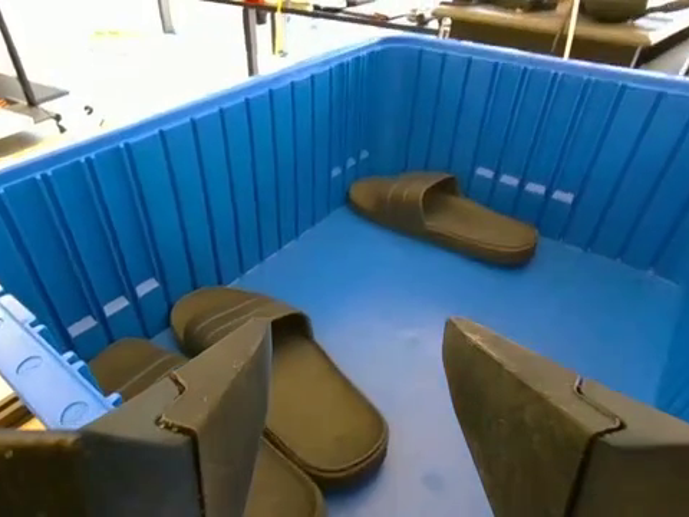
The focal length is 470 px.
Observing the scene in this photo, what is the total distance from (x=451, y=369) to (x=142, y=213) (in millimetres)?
335

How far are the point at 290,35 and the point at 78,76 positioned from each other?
6.131 ft

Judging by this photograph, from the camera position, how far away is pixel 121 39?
4783 mm

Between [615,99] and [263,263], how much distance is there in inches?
15.82

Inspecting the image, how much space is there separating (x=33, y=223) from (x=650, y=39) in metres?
1.04

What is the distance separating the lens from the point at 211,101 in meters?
0.39

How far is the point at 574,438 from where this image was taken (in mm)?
63

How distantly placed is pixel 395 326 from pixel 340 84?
0.925 ft

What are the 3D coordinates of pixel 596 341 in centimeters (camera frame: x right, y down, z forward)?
(23.8, 7.9, 46.1)

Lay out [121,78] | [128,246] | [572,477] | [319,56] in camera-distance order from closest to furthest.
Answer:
[572,477] → [128,246] → [319,56] → [121,78]

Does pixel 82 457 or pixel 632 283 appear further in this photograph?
pixel 632 283

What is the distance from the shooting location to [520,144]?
0.56 metres

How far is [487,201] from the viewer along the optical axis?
2.045 ft

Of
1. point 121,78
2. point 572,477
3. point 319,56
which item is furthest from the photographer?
point 121,78

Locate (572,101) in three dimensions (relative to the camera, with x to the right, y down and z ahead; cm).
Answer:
(23.8, -16.6, 51.0)

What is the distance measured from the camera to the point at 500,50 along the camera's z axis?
20.85 inches

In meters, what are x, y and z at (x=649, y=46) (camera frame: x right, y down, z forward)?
(0.567, -0.396, 0.919)

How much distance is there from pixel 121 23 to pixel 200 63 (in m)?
1.62

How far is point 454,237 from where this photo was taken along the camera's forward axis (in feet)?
1.80

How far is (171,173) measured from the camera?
38.1cm

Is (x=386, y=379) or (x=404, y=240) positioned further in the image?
(x=404, y=240)

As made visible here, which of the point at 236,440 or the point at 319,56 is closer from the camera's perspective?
the point at 236,440

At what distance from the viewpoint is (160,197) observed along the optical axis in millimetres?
380
